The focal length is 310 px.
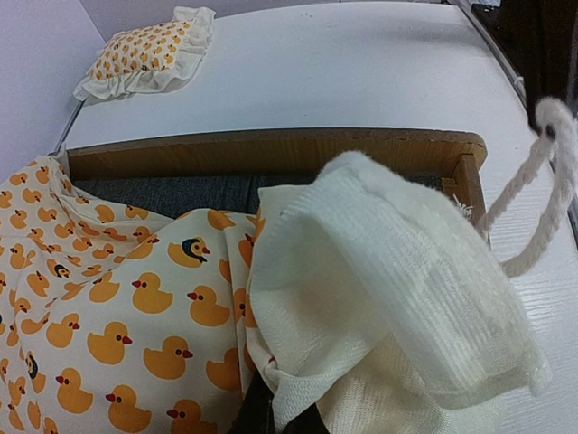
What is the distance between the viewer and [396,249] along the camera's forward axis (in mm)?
61

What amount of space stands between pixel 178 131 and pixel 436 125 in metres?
0.313

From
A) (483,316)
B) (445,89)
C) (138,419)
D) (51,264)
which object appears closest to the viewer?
(483,316)

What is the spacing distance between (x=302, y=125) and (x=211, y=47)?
25.6 centimetres

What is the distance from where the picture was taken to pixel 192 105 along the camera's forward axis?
0.391 meters

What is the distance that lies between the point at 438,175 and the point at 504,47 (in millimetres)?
348

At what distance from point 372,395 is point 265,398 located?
3.5 cm

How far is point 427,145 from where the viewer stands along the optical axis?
0.569 ft

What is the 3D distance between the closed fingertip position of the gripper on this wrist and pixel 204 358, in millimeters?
26

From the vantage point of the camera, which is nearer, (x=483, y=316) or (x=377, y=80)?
(x=483, y=316)

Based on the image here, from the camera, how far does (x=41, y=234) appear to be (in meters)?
0.178

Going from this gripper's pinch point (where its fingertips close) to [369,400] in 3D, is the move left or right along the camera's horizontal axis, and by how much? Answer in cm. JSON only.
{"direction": "right", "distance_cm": 2.8}

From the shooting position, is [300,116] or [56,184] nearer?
[56,184]

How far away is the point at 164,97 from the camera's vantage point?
1.365 ft

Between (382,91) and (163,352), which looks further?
(382,91)

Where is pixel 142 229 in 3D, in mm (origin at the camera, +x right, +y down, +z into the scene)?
(-89, 11, 185)

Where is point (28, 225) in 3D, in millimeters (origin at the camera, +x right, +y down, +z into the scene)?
(-186, 10, 175)

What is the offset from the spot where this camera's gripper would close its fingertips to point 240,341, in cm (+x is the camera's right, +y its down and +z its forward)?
(-1.3, -0.8, 0.7)

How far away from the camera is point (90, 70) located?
0.455m

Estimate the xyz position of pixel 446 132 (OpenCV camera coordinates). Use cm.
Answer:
(10.4, -5.0, 17.0)

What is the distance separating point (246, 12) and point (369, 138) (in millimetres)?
498

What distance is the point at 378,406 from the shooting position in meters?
0.080

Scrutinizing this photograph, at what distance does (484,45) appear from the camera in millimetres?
359

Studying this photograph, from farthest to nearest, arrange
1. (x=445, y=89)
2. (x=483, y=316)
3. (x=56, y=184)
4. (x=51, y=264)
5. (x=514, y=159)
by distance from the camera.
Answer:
(x=445, y=89) → (x=514, y=159) → (x=56, y=184) → (x=51, y=264) → (x=483, y=316)

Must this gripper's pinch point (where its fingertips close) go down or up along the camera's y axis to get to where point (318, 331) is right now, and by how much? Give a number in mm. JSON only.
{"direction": "up", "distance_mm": 21}

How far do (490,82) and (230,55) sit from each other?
383mm

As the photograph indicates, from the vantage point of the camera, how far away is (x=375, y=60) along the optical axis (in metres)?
0.371
